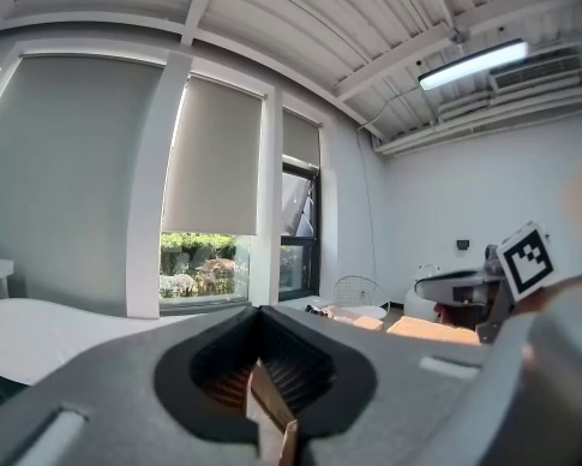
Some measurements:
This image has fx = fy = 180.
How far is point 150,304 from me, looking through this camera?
About 0.890 m
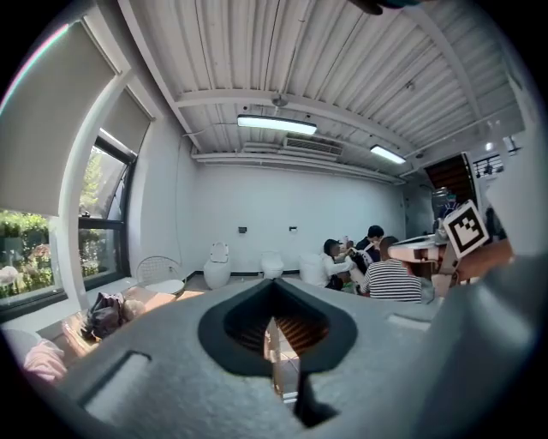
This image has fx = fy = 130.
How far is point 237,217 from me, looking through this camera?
About 2.765 m
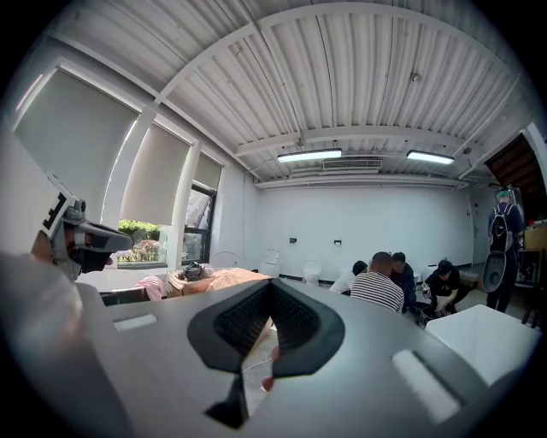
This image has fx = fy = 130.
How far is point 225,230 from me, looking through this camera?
About 2.564 m
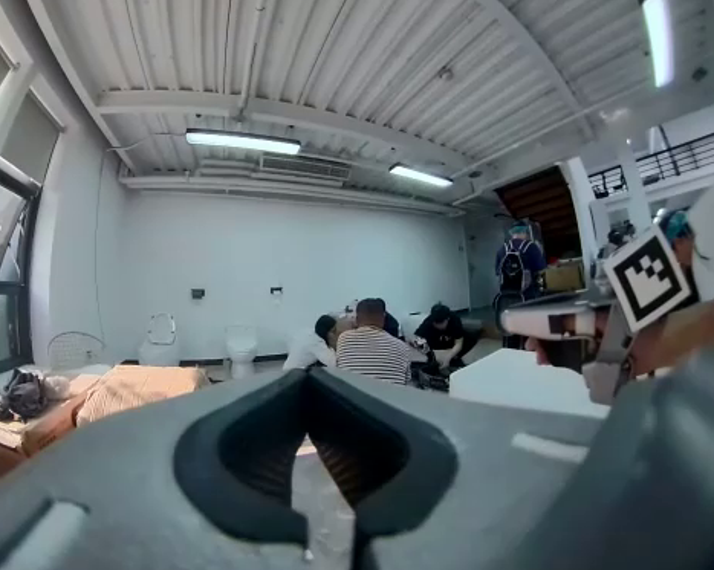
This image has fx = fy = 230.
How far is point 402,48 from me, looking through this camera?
About 1.278 m
